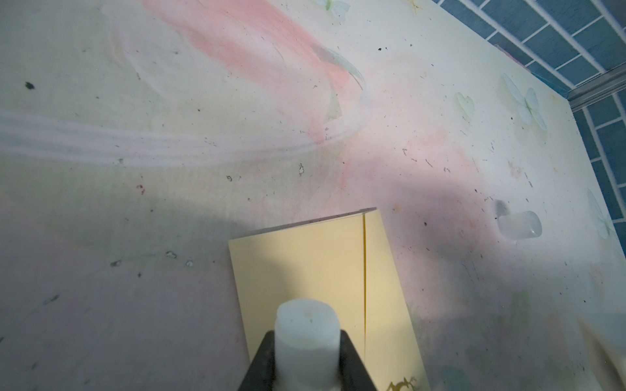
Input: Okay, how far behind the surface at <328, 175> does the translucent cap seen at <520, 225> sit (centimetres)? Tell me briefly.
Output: 6.1 cm, approximately.
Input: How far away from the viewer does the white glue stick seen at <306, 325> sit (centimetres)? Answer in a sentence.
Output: Its depth is about 7.1 cm.
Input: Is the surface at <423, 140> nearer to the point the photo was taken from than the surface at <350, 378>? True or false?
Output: False.
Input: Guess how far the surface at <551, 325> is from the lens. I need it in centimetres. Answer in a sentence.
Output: It's about 23.2 cm away.
